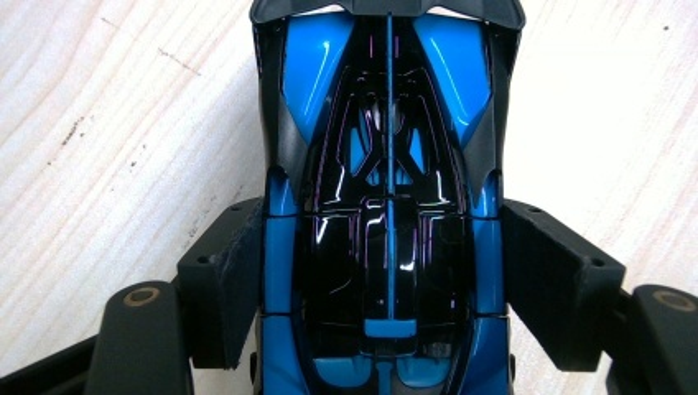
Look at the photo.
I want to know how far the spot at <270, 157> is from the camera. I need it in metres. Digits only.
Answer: 0.082
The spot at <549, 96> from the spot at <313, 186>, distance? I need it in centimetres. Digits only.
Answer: 11.0
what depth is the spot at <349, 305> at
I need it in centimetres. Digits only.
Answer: 7.8
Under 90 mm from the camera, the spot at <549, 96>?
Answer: No.
